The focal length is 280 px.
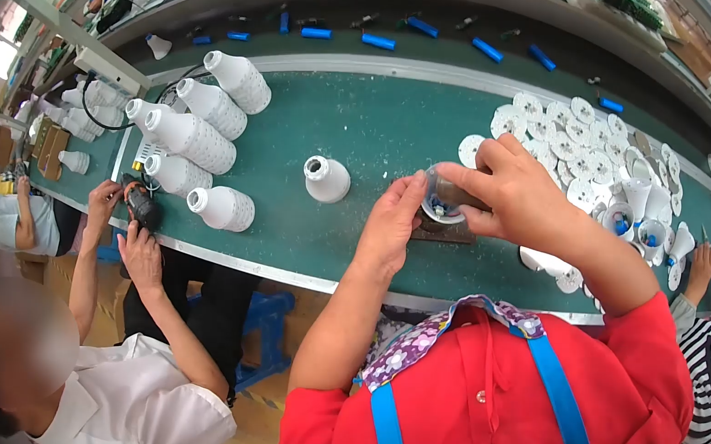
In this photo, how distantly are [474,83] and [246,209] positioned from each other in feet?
1.472

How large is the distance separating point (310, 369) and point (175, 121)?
385 mm

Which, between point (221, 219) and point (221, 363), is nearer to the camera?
point (221, 219)

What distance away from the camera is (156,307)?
1.376 feet

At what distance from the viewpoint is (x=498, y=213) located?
20.4 cm

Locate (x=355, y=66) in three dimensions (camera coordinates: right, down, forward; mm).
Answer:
(-2, -288, 464)

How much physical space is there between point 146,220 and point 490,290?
0.620m

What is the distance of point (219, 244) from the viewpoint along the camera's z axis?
0.448m

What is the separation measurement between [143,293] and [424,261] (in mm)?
517

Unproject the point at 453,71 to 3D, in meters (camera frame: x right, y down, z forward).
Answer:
(0.178, -0.275, 0.438)

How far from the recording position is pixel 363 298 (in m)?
0.285

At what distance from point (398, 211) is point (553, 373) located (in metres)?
0.215

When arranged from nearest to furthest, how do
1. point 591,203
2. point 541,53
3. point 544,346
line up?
1. point 544,346
2. point 591,203
3. point 541,53

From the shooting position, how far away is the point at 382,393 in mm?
211

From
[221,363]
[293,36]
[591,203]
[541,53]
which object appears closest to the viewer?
[591,203]

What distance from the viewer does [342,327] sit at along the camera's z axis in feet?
0.931

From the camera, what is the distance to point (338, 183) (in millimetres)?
403

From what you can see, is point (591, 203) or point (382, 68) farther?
point (382, 68)

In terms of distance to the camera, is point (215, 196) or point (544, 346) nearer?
point (544, 346)

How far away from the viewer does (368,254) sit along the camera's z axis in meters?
0.282

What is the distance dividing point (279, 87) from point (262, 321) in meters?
0.800

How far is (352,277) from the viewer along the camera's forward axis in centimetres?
28.8

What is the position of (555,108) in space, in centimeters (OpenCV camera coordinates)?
(37.2, -21.3, 39.4)
